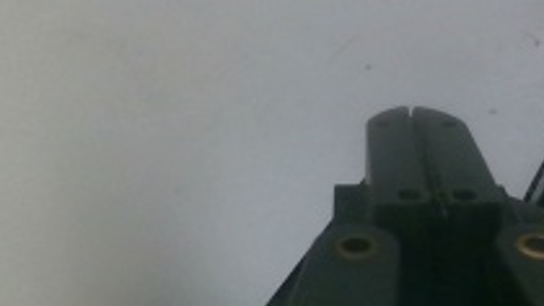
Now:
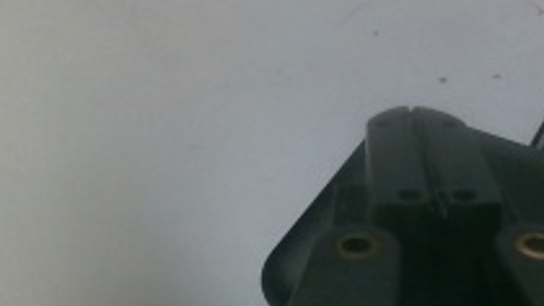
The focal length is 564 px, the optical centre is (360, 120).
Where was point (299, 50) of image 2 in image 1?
[289, 86]
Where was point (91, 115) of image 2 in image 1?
[75, 157]
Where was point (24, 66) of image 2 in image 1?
[8, 105]
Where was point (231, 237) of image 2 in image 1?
[218, 289]
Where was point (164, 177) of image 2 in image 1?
[148, 224]
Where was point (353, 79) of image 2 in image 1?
[345, 116]
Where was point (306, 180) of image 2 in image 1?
[296, 225]
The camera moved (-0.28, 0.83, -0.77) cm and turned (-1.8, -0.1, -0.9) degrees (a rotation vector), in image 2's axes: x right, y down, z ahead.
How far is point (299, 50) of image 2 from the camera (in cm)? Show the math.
In image 1: (289, 86)
Lens distortion: small
Without the rotation = (289, 86) rotated by (1.8, 0.1, 0.9) degrees = (291, 67)
Disparity in y = 67 − 50 = 17 px
Pixels from centre = 67 − 120 = -53 px
Depth = (focal length × move down − pixels from centre × move ahead) ÷ disparity = (564 × 0.83 − (-53) × (-0.77)) ÷ 17 = (468.12 − 40.81) ÷ 17 = 427.31 ÷ 17 = 25.1 cm
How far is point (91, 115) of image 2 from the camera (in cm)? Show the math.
In image 1: (75, 157)
Lens distortion: small
Without the rotation = (75, 157) rotated by (1.8, 0.1, 0.9) degrees = (76, 135)
Disparity in y = 135 − 115 = 20 px
Pixels from centre = 135 − 120 = 15 px
Depth = (focal length × move down − pixels from centre × move ahead) ÷ disparity = (564 × 0.83 − 15 × (-0.77)) ÷ 20 = (468.12 − (-11.55)) ÷ 20 = 479.67 ÷ 20 = 24.0 cm
